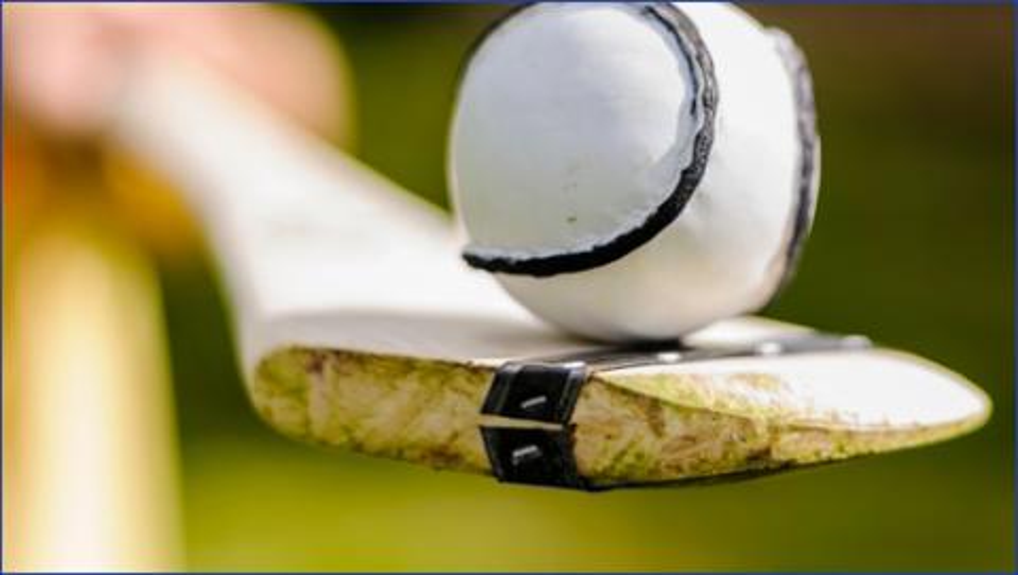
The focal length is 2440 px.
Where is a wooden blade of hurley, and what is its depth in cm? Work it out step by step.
Pixel: (450, 334)
Opposite edges: (113, 136), (972, 429)
Span in the image = √((972 − 113)² + (429 − 136)²) = 908 px
Real span ≈ 17.0 cm
Distance = focal length × real span / span in the image = 2440 × 17.0 / 908 = 45.7 cm
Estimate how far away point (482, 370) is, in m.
0.427
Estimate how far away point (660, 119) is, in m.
0.430
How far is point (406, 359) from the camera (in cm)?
43.8
